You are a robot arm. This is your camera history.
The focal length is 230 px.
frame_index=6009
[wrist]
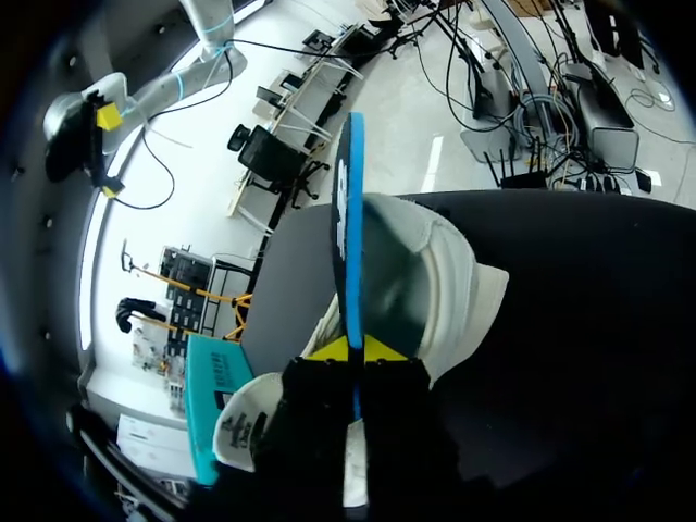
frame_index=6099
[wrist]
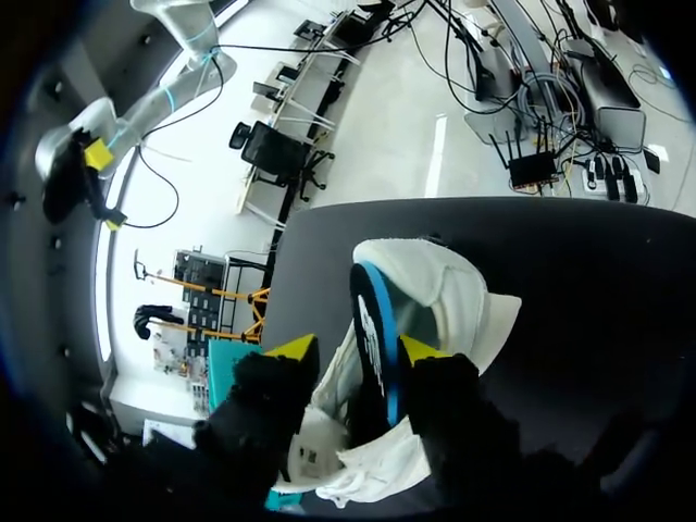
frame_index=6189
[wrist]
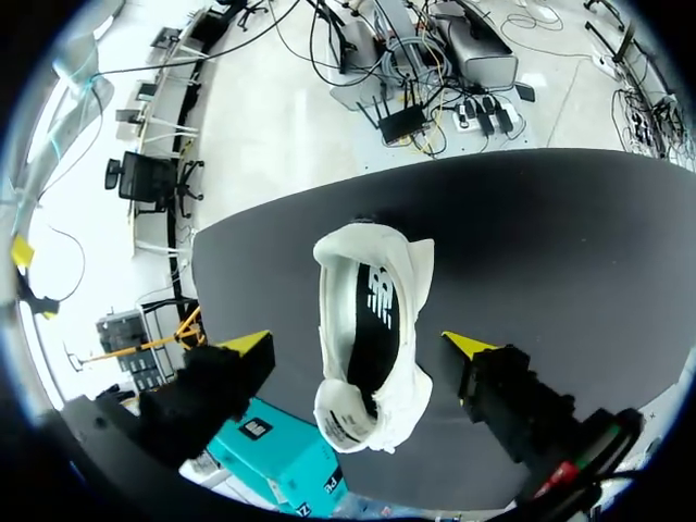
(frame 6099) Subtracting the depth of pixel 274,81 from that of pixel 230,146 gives -0.7 m.
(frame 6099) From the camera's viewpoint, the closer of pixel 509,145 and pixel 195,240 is pixel 509,145.
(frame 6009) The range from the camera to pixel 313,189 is 2.5 m.
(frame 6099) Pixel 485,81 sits 0.6 m from the camera.
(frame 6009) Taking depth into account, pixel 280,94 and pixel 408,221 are 3.5 m apart.
